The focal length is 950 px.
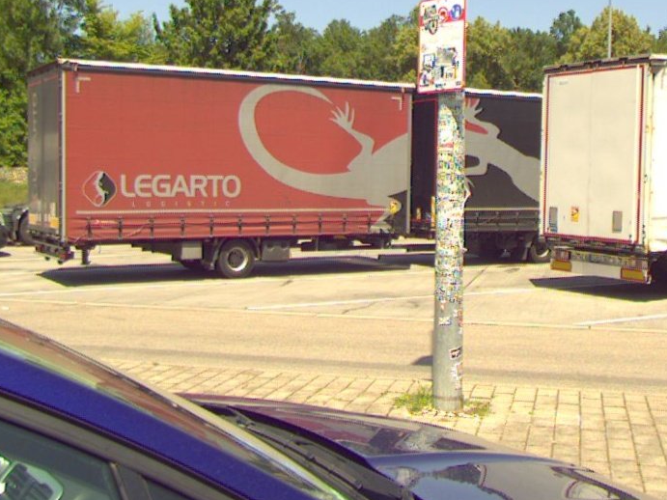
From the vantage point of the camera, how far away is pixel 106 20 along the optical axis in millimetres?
42050

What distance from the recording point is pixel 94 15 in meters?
41.4

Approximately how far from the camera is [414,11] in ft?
21.8

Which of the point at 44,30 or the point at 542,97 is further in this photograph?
the point at 44,30

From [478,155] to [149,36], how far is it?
2696 centimetres

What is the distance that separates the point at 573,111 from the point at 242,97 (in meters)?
6.46

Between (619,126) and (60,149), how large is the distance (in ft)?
32.4

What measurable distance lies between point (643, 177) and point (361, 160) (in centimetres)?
655

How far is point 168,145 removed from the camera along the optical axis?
18240 mm

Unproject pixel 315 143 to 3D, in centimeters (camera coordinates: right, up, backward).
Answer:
(-39, 215, -1994)

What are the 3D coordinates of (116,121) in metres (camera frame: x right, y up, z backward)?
(-4.08, 2.32, -17.68)

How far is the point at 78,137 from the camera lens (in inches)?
683

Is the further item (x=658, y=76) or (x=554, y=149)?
(x=554, y=149)

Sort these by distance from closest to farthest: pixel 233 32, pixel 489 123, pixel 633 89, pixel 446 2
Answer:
pixel 446 2 < pixel 633 89 < pixel 489 123 < pixel 233 32

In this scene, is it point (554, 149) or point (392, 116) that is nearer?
point (554, 149)

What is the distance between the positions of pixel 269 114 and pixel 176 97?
2.04 metres

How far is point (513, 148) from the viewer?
22721 millimetres

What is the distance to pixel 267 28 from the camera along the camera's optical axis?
4567 cm

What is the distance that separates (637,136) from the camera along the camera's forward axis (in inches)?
624

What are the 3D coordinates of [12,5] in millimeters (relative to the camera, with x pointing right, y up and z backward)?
(-13615, 9950, -39781)

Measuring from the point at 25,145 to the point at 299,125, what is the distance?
5581 millimetres

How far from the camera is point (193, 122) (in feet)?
60.6

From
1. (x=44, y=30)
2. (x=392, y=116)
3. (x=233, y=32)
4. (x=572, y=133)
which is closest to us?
(x=572, y=133)
